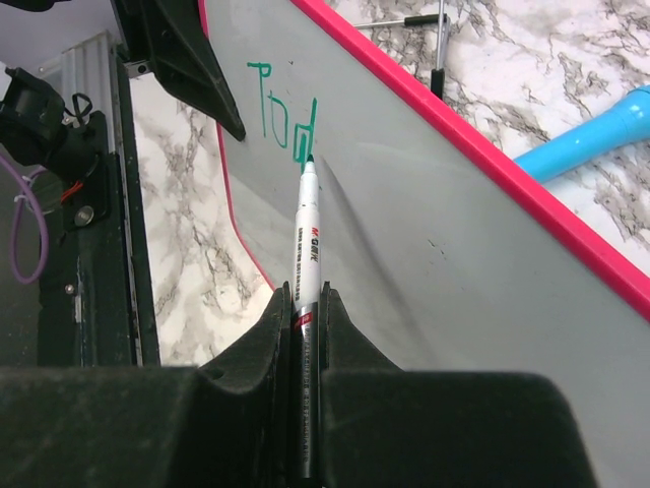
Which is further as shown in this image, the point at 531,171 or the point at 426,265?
the point at 531,171

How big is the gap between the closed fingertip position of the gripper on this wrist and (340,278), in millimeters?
83

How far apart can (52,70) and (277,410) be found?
2.834ft

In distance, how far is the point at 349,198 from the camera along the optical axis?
0.182m

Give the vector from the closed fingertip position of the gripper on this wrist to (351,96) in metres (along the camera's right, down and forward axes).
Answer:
(0.015, -0.076, 0.001)

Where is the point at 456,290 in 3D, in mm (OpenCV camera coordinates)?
(48, 16, 148)

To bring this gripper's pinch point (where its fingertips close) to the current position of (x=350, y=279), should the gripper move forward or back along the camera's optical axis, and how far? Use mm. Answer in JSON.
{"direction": "forward", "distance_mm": 70}

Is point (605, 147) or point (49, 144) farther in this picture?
point (49, 144)

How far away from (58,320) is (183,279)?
17.4 cm

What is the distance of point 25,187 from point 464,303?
511mm

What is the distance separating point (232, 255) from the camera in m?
0.460

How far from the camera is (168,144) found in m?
0.556

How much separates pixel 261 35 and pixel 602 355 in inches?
7.43

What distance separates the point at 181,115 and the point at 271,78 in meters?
0.426

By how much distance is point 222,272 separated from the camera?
0.455 m

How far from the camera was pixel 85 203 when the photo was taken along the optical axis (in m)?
0.543

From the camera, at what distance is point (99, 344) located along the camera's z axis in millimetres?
462

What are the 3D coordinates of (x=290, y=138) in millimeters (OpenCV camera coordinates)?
(-20, -57, 212)

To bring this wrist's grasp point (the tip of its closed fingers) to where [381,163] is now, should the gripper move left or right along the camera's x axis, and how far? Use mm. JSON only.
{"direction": "right", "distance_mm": 26}

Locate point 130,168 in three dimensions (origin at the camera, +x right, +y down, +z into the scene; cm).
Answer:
(-28.0, -11.0, 56.2)

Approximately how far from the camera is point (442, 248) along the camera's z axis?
0.144 meters

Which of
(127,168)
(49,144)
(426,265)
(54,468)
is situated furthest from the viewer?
(127,168)

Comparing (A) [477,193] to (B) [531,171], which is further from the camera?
(B) [531,171]

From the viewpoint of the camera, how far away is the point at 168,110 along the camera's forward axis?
0.583 metres

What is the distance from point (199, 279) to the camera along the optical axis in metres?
0.460

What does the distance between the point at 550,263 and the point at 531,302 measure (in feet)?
0.055

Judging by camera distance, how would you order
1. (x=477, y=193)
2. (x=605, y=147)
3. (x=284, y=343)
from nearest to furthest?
1. (x=284, y=343)
2. (x=477, y=193)
3. (x=605, y=147)
